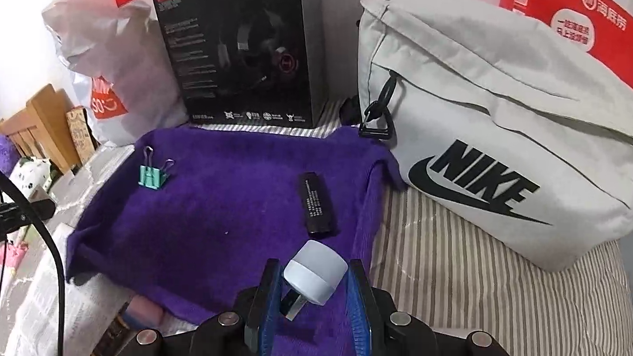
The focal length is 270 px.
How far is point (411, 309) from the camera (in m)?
0.198
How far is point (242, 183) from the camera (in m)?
0.301
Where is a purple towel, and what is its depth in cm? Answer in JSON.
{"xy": [189, 243], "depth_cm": 25.3}
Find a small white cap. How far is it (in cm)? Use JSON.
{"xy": [314, 273], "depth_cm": 10.6}
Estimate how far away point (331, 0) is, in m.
0.305
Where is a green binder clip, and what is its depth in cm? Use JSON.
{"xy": [152, 177], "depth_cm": 30.6}
